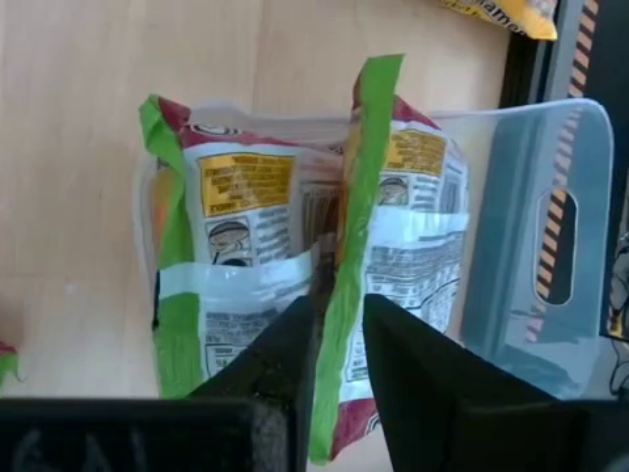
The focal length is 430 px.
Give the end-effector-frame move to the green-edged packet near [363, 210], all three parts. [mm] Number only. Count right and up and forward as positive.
8, 22, 17

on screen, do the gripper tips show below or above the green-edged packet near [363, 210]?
below

